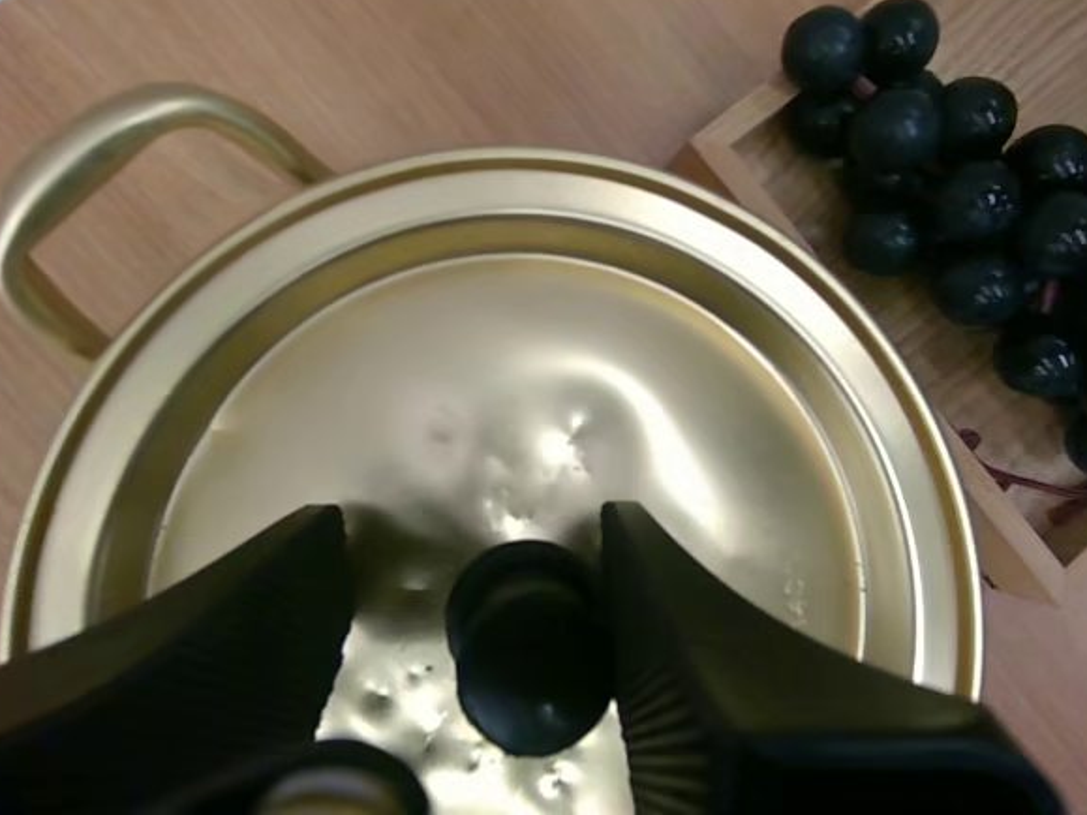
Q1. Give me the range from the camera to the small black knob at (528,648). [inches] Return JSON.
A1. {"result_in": 4.1}

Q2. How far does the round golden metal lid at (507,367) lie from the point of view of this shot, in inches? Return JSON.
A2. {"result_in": 5.2}

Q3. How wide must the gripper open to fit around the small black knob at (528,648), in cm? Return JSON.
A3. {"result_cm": 2.3}

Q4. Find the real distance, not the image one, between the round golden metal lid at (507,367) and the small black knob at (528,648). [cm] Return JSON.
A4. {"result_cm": 4.9}

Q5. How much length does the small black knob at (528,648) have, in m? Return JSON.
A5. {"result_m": 0.033}

